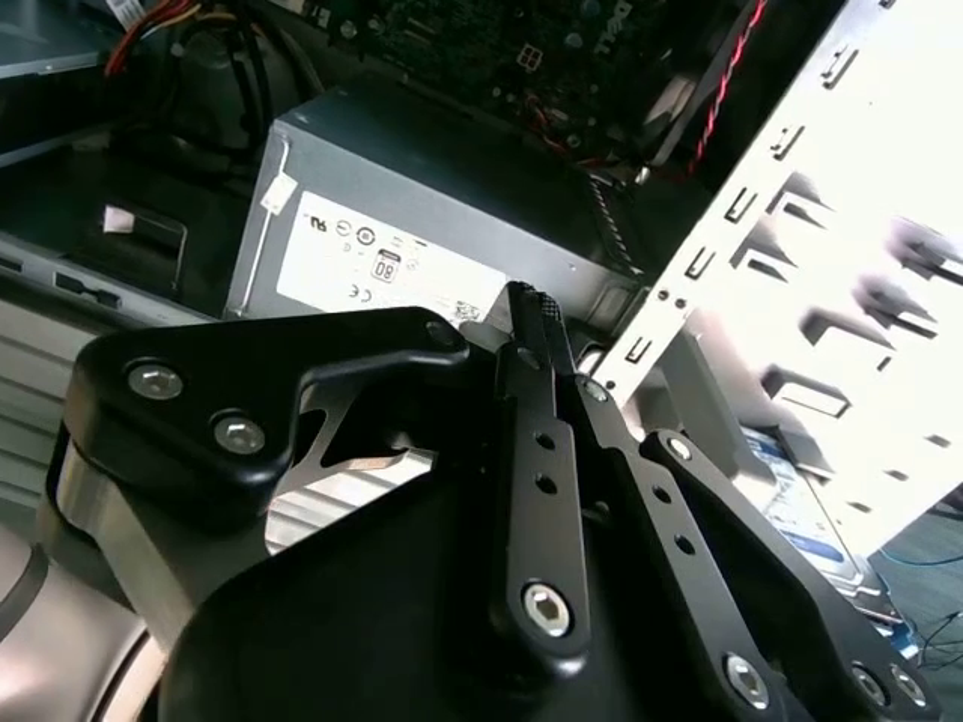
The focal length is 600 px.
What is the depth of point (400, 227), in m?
0.210
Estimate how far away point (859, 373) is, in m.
0.409
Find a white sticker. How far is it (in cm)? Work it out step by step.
Pixel: (282, 187)
Edges: (268, 211), (289, 176)
Size in pixels = √((289 − 268)² + (211 − 176)²) = 41 px
Physical size ≈ 1.5 cm
Distance = focal length × physical size / size in pixels = 600 × 1.5 / 41 = 22.0 cm
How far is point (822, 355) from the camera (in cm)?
40.3
